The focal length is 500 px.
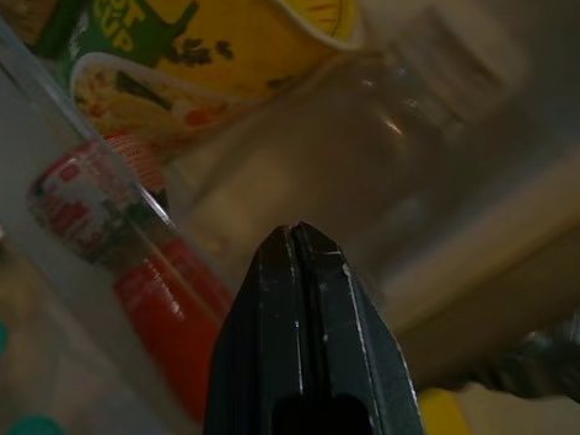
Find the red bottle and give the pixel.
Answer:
[167,317]

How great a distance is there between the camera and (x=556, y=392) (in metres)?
0.38

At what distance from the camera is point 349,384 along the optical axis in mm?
67

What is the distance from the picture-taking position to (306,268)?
3.31 inches

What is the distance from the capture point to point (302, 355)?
7.1 centimetres

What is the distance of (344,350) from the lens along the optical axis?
7.0 centimetres

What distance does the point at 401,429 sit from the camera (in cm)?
6.5

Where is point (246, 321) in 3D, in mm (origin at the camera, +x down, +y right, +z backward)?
(16, -7, -76)

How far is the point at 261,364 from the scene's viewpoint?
68mm

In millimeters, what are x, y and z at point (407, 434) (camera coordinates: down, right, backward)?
(27, 15, -65)

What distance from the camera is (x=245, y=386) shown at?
6.8cm
